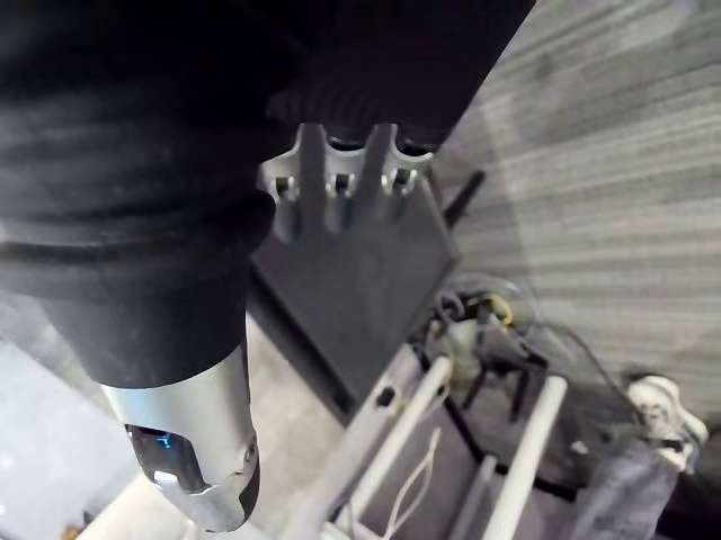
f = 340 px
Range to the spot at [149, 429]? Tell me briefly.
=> The distance from the camera to the spot at [149, 429] is 0.075 m.
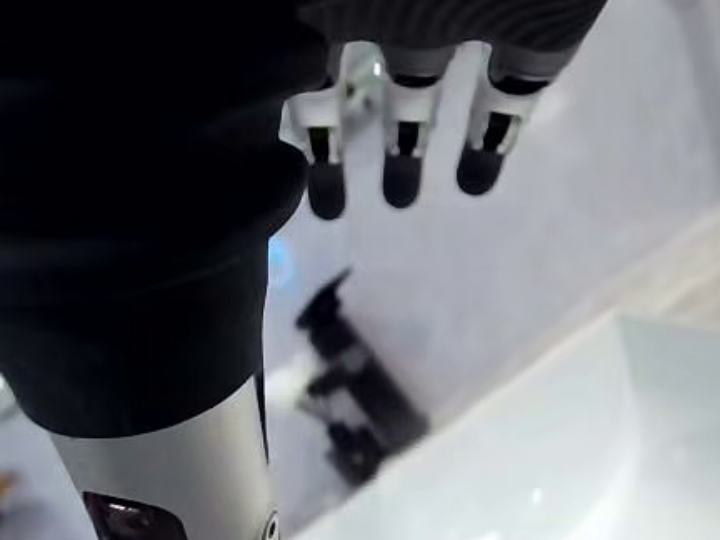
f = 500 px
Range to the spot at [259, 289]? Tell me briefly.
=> The distance from the camera to the spot at [259, 289] is 0.068 m.
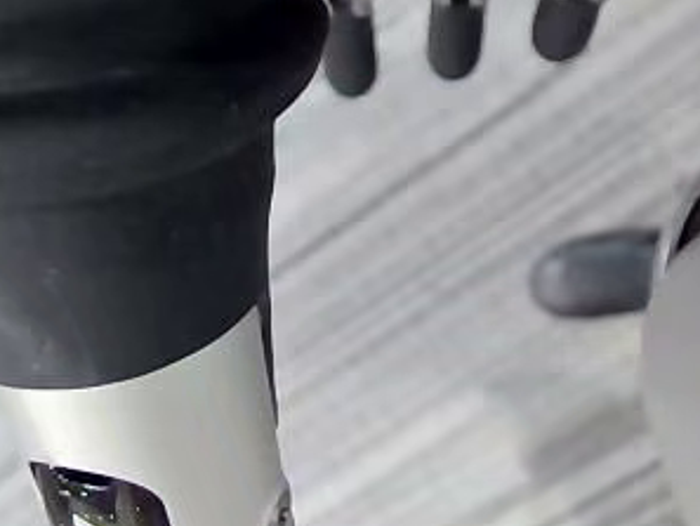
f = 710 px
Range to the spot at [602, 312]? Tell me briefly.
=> The distance from the camera to the spot at [602, 312] is 0.571 m.
